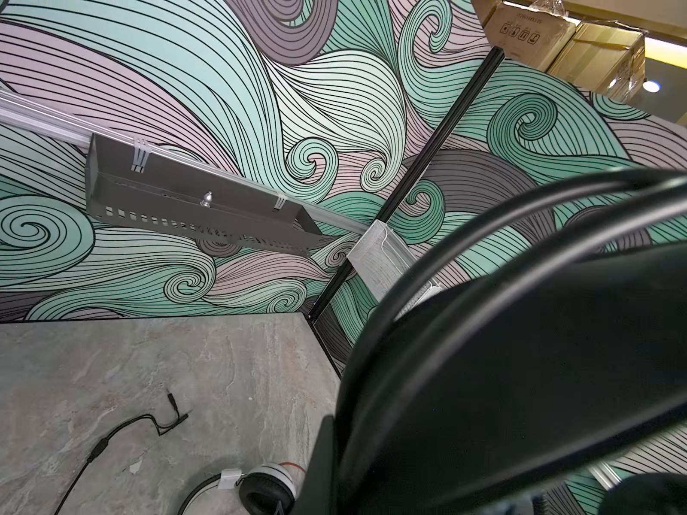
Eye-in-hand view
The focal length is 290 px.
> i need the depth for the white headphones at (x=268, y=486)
about 0.489 metres
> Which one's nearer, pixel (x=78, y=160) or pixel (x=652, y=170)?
pixel (x=652, y=170)
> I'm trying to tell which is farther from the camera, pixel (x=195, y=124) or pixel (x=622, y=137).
pixel (x=622, y=137)
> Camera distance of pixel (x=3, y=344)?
about 0.501 metres
